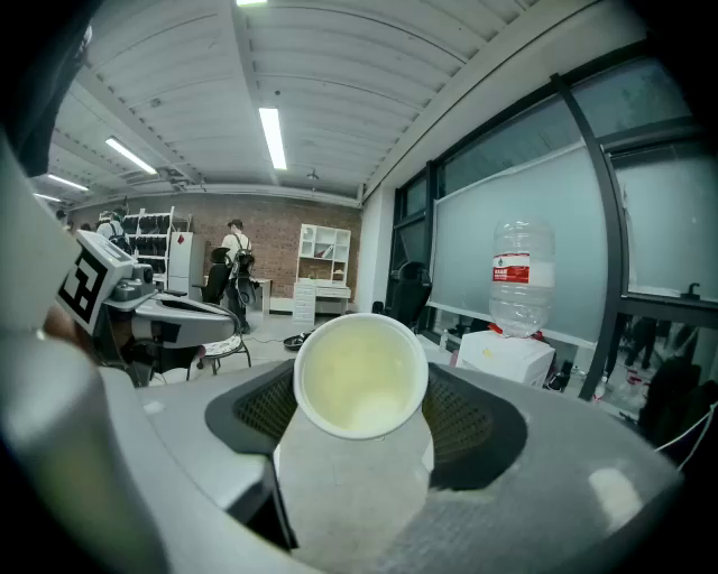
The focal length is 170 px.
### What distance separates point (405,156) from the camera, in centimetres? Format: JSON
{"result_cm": 182.0}

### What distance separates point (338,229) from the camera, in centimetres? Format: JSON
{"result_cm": 321.1}

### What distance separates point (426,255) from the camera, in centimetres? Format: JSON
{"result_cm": 181.8}

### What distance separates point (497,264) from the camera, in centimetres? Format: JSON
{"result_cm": 52.2}

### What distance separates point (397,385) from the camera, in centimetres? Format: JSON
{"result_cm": 8.5}

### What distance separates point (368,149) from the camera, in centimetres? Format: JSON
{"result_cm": 202.8}

